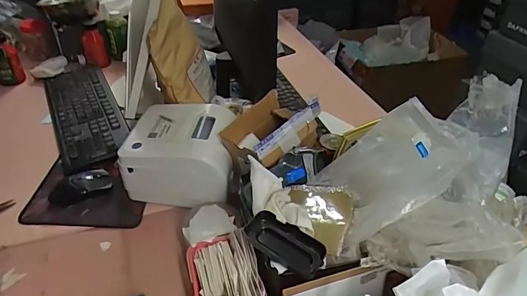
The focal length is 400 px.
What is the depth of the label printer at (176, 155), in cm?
75.2
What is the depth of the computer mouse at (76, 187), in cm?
76.2
